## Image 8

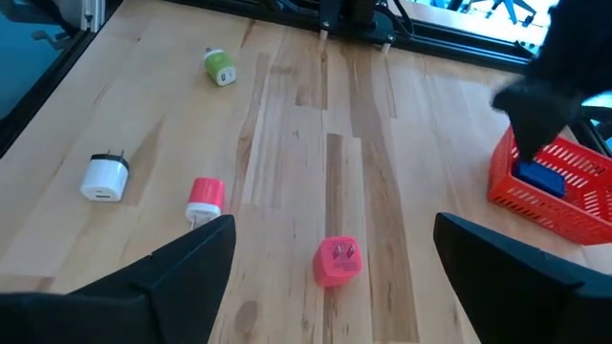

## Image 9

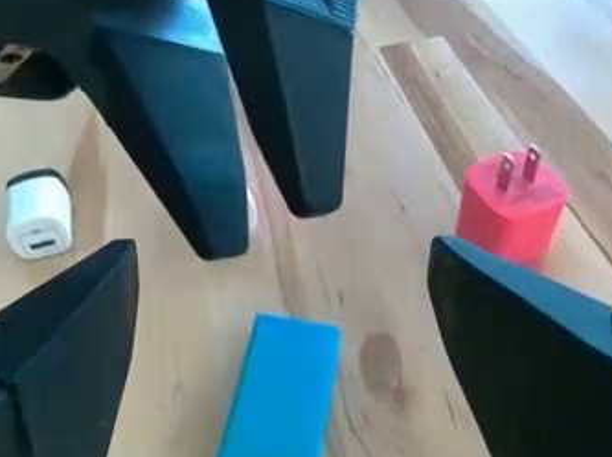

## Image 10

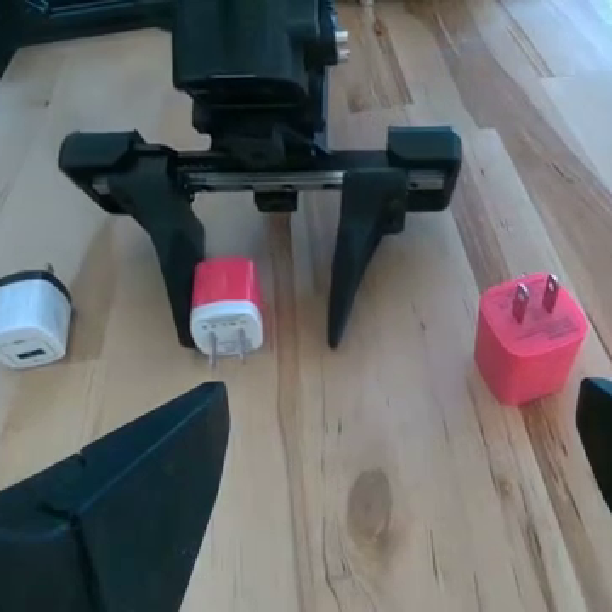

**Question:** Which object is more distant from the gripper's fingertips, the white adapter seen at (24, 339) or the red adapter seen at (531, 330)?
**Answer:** The white adapter

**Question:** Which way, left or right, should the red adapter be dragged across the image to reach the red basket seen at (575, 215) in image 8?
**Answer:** Right

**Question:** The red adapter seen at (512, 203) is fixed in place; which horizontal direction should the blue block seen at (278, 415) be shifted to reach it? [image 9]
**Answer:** Right

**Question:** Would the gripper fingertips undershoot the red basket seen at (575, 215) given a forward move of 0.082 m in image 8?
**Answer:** Yep

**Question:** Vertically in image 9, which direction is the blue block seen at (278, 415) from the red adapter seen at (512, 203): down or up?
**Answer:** Down

